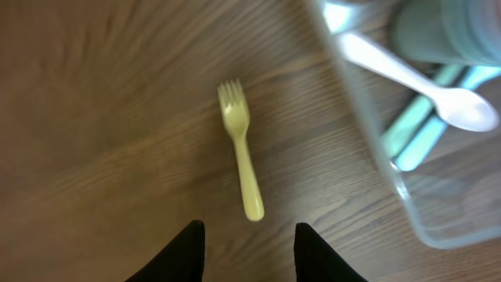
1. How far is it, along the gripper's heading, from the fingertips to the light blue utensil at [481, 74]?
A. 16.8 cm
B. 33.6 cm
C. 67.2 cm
A
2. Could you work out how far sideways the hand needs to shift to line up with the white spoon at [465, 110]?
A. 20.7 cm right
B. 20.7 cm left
A
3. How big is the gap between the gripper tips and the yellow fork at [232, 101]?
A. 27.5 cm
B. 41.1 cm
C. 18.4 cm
C
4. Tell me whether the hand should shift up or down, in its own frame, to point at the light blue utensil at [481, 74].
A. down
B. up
B
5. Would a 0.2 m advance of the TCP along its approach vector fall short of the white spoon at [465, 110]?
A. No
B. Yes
A
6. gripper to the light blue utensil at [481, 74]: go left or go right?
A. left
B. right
B
